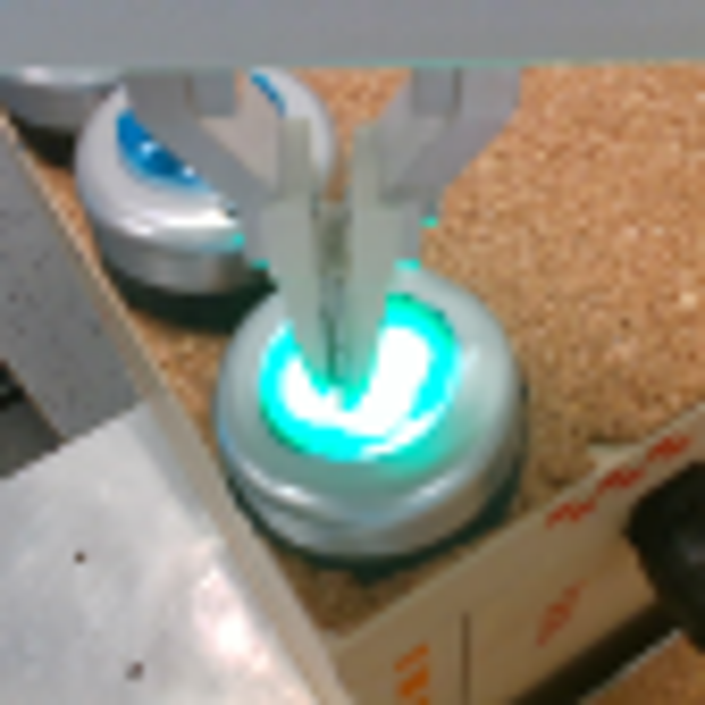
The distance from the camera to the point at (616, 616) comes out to 0.367 m.
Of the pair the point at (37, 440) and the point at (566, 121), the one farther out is the point at (37, 440).
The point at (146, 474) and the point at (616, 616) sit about 0.432 m from each other.
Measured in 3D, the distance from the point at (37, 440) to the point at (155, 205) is 1.704 m.
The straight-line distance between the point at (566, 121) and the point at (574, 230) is 0.043 m.
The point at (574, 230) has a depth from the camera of 0.245 m.
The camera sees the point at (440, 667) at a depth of 0.261 m.
